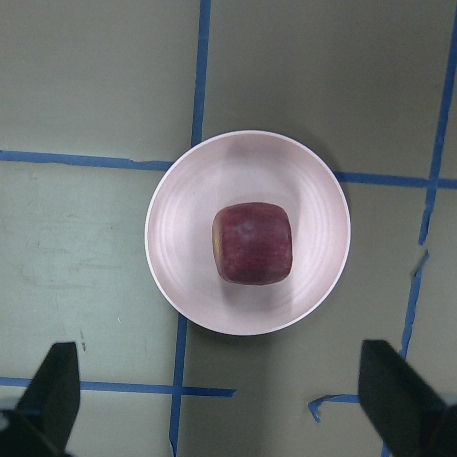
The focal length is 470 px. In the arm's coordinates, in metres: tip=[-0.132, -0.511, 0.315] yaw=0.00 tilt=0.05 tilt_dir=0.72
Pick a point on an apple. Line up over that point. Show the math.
Apple: pixel (250, 232)
Where the gripper would land: (190, 224)
Offset right in the picture ≈ 0.047 m
Offset up in the picture ≈ 0.003 m
Picture right, in the arm's axes = (cos(yaw), sin(yaw)) = (cos(0.00), sin(0.00)) = (1.000, 0.000)
Picture up, in the arm's axes = (-sin(yaw), cos(yaw)) = (0.000, 1.000)
Move = offset right * picture right + offset up * picture up = 0.047 * (1.000, 0.000) + 0.003 * (0.000, 1.000) = (0.047, 0.003) m
Target = tip + move = (-0.132, -0.511) + (0.047, 0.003) = (-0.085, -0.508) m
Distance to move = sqrt(0.047^2 + 0.003^2) = 0.047 m
Lined up to begin with (within 0.02 m)? 0.047 >= 0.02, so no
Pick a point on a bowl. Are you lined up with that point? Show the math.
Bowl: pixel (248, 165)
Where the gripper would land: (190, 224)
Offset right in the picture ≈ 0.056 m
Offset up in the picture ≈ 0.057 m
Picture right, in the arm's axes = (cos(yaw), sin(yaw)) = (cos(0.00), sin(0.00)) = (1.000, 0.000)
Picture up, in the arm's axes = (-sin(yaw), cos(yaw)) = (0.000, 1.000)
Move = offset right * picture right + offset up * picture up = 0.056 * (1.000, 0.000) + 0.057 * (0.000, 1.000) = (0.056, 0.057) m
Target = tip + move = (-0.132, -0.511) + (0.056, 0.057) = (-0.076, -0.454) m
Distance to move = sqrt(0.056^2 + 0.057^2) = 0.080 m
Lined up (within 0.02 m)? 0.080 >= 0.02, so no
